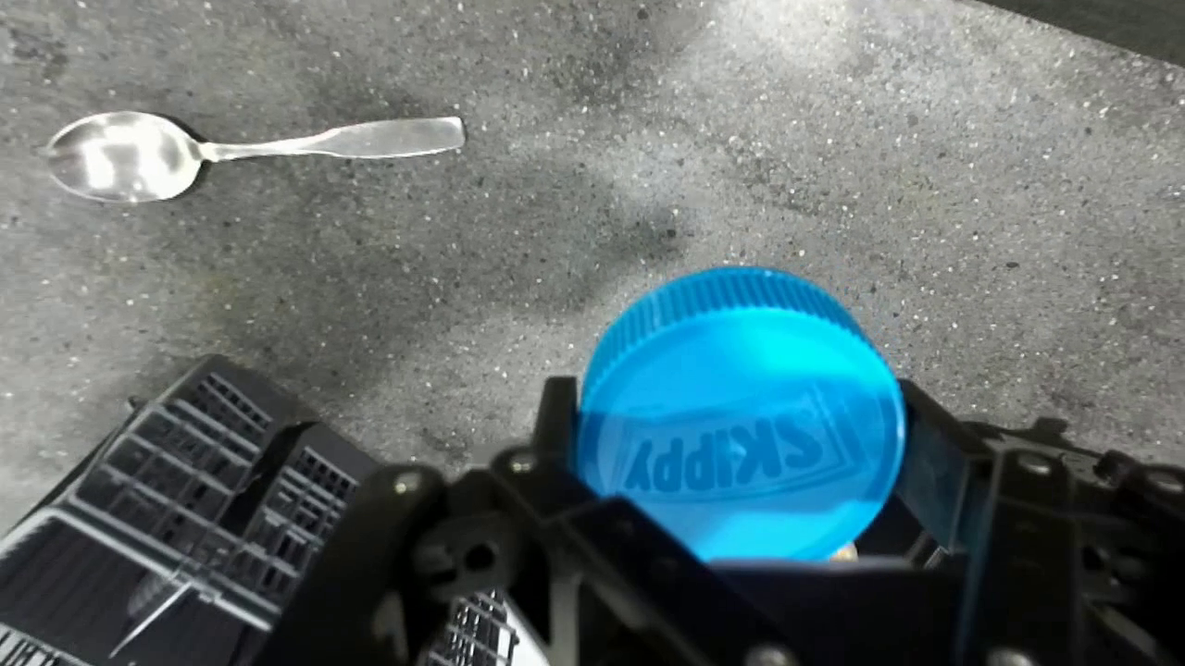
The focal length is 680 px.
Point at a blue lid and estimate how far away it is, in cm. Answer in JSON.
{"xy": [741, 443], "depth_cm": 14.3}
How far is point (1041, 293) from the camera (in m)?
0.346
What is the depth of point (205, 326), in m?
0.341
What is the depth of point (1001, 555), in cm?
9.0
